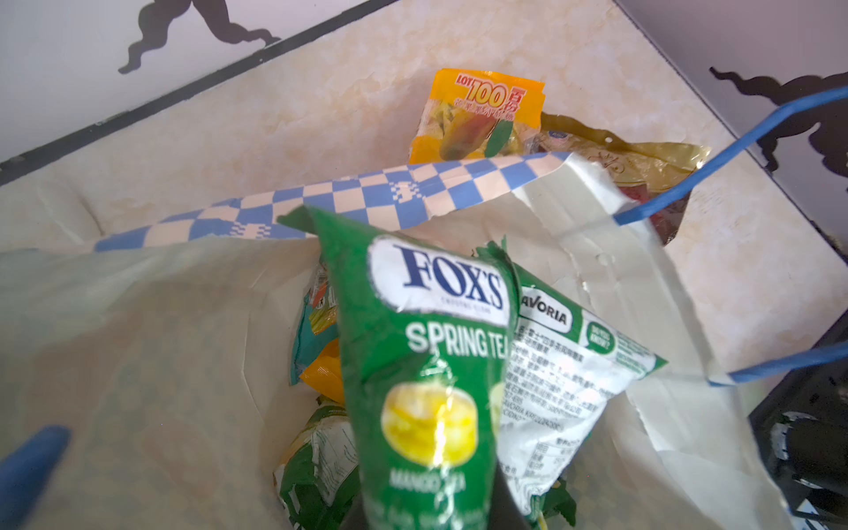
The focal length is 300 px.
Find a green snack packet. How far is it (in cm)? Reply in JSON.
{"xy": [316, 475], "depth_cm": 21.6}
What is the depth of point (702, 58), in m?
0.488
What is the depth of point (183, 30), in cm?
37.6
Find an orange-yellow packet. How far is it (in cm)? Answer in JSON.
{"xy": [481, 116], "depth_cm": 34.1}
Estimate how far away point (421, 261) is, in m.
0.061
